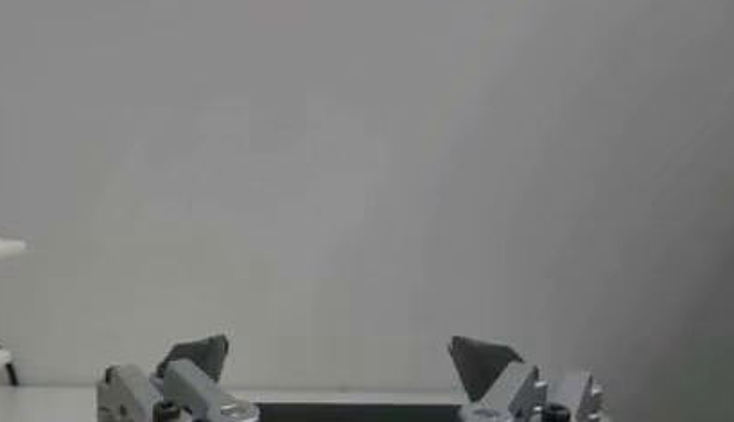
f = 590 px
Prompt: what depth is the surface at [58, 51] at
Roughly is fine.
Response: The camera is 0.61 meters from the surface at [58, 51].

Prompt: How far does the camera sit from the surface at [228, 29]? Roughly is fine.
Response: Approximately 0.62 meters.

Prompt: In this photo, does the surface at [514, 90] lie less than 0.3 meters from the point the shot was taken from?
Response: nope

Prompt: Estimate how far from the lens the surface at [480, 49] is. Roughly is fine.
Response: 0.64 meters, roughly.

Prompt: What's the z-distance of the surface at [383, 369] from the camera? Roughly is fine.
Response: Roughly 0.65 meters.

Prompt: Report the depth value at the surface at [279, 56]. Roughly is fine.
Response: 0.62 meters or so.

